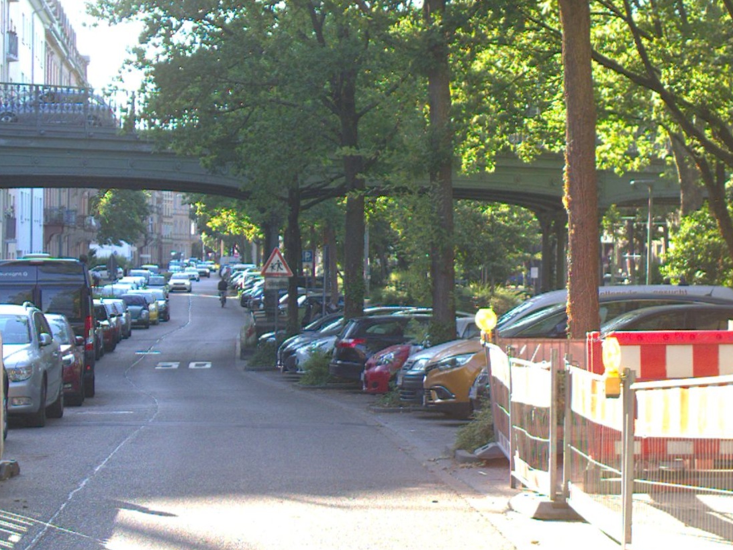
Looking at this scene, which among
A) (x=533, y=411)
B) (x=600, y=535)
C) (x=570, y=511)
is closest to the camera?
(x=600, y=535)

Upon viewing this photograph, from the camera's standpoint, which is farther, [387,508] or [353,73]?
[353,73]

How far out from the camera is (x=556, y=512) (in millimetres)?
15149

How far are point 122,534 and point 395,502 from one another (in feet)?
10.2

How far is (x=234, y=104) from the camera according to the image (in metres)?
49.9

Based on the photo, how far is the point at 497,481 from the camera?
1854 centimetres

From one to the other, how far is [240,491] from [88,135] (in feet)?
158

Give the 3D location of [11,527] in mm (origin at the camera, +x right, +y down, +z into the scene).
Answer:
(-2147, 1518, 13813)

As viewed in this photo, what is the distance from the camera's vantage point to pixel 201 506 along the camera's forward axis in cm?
1559

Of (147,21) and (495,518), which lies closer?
(495,518)

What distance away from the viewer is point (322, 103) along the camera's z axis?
48.0 metres

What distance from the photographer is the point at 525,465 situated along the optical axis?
794 inches

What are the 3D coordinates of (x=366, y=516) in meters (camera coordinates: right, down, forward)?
(0.00, 1.57, 15.07)

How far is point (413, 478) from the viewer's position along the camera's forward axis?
61.2ft

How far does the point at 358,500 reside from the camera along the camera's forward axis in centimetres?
1650

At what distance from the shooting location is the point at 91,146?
6459 centimetres

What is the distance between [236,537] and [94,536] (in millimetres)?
848

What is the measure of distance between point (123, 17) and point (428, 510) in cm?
2769

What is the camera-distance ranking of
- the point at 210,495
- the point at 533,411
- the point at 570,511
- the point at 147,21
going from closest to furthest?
1. the point at 570,511
2. the point at 210,495
3. the point at 533,411
4. the point at 147,21

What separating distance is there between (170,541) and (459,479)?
583cm

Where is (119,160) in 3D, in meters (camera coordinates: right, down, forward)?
(-7.00, -3.22, 65.06)

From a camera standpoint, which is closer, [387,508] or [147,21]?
[387,508]

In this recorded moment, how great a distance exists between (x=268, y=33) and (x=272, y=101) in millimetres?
5889
